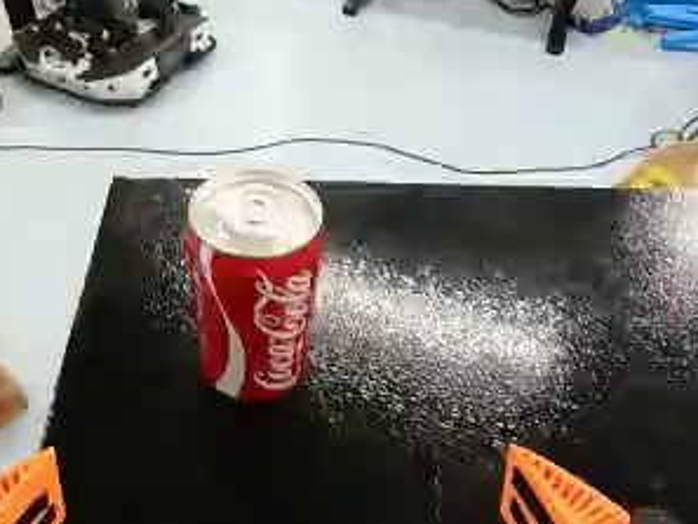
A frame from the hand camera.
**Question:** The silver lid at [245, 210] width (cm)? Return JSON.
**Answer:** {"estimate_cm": 5.4}

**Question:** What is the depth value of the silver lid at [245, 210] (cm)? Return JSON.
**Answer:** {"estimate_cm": 23.4}

